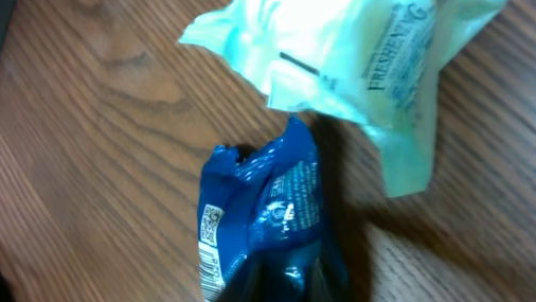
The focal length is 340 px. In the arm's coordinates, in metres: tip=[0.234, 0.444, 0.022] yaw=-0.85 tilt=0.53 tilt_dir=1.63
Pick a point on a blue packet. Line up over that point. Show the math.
Blue packet: at (262, 217)
Going straight down, the gripper lands at: (285, 274)
Gap right in the image: about -0.005 m
Gap up in the image: about 0.017 m
Image right, in the arm's axes = (cos(yaw), sin(yaw)) = (cos(-0.85), sin(-0.85)) = (0.660, -0.751)
Image up, in the arm's axes = (-sin(yaw), cos(yaw)) = (0.751, 0.660)
Move = gap right * image right + gap up * image up = -0.005 * (0.660, -0.751) + 0.017 * (0.751, 0.660) = (0.009, 0.015) m
Target = tip + move = (0.234, 0.444) + (0.009, 0.015) = (0.243, 0.459) m
Distance to move = sqrt(0.009^2 + 0.015^2) = 0.017 m
Lined up to begin with (within 0.02 m)? 0.017 < 0.02, so yes
